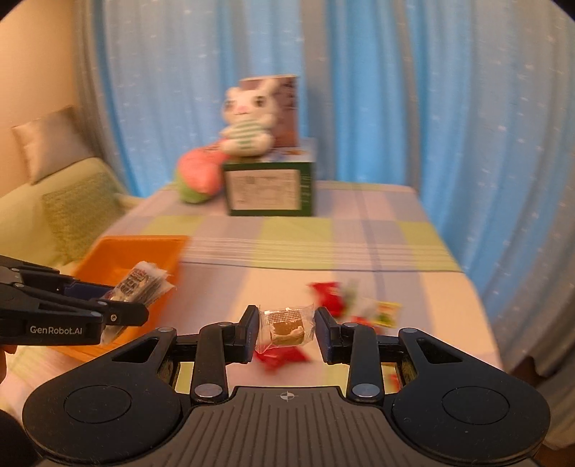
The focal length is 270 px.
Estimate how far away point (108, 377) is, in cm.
5.4
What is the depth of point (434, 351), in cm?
7.3
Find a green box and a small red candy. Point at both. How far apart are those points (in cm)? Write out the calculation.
Green box: at (274, 184), depth ≈ 56.6 cm
Small red candy: at (276, 357), depth ≈ 28.8 cm
Difference in the image plane ≈ 26.1 cm
Depth difference = 56.6 − 28.8 = 27.8 cm
Total distance = √(difference in the image plane² + depth difference²) = √(26.1² + 27.8²) = 38.1 cm
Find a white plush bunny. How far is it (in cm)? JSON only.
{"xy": [250, 112], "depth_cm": 52.7}
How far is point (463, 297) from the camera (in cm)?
36.7
